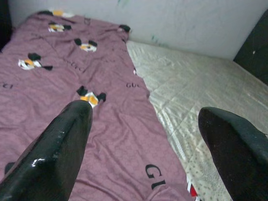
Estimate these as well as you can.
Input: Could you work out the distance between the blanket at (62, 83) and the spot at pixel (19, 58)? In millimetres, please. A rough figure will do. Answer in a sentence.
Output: My estimate is 239 millimetres.
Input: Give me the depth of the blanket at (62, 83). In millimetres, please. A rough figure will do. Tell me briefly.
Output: Close to 662 millimetres.
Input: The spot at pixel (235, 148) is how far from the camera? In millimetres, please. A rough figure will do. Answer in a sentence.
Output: I'd say 69 millimetres.
